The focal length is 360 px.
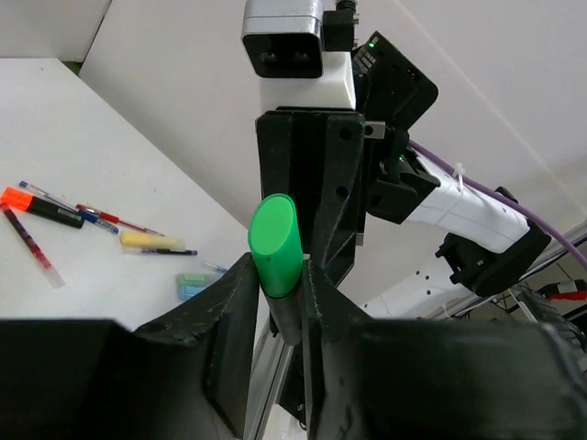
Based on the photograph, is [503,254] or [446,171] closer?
[446,171]

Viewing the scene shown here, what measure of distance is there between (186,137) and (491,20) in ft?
2.163

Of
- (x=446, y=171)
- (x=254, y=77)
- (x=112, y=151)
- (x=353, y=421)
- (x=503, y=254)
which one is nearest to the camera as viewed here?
(x=353, y=421)

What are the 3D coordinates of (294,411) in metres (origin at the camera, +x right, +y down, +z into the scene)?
(0.002, 0.313, 0.597)

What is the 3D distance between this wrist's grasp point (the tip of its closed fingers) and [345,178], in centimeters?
7.9

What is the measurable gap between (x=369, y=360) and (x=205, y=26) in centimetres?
83.7

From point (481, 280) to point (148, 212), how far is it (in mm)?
561

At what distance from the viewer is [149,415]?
0.037m

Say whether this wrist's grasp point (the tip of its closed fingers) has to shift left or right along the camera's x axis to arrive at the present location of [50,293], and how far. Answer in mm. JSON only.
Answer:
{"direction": "left", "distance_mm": 303}

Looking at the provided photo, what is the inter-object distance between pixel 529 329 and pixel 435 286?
51.7 centimetres

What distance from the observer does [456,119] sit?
2.303 feet

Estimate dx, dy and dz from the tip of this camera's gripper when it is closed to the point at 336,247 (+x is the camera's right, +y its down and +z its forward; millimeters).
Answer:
(32, -2, 72)

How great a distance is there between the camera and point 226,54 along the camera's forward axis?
29.50 inches

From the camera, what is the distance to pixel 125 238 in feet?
1.888

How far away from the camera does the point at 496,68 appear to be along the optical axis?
0.648m

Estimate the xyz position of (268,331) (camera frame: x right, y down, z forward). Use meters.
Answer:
(-0.048, 0.205, 0.684)

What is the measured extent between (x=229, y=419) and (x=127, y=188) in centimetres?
67.3

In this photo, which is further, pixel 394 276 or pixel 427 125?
pixel 394 276

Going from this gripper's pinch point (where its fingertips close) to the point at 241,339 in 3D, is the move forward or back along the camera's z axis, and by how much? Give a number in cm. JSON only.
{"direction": "back", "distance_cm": 7.0}

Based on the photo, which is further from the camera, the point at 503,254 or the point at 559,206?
the point at 559,206

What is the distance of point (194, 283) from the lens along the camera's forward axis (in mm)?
623

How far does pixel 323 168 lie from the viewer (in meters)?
0.218

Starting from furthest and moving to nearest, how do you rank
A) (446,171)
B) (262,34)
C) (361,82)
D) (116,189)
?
(116,189)
(446,171)
(361,82)
(262,34)

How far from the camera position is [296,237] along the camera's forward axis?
131 millimetres

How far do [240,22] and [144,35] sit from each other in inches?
8.80

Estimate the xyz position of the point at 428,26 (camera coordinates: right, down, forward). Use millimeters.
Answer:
(244, -356, 643)

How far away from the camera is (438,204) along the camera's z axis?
0.364 metres
